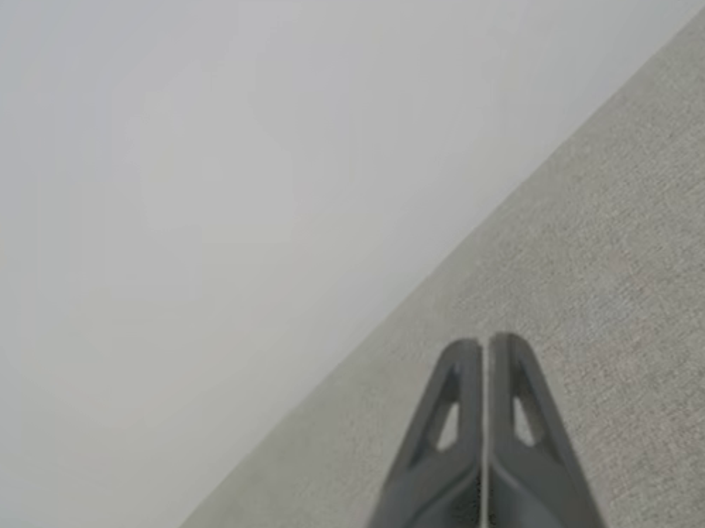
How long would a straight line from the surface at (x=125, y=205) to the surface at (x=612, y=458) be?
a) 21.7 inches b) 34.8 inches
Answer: a
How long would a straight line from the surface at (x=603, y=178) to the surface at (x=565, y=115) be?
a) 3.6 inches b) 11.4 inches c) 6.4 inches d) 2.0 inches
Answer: b
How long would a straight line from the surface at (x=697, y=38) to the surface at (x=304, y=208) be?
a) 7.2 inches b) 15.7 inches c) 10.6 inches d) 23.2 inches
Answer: b
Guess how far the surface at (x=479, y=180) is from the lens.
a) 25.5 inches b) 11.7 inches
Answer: a
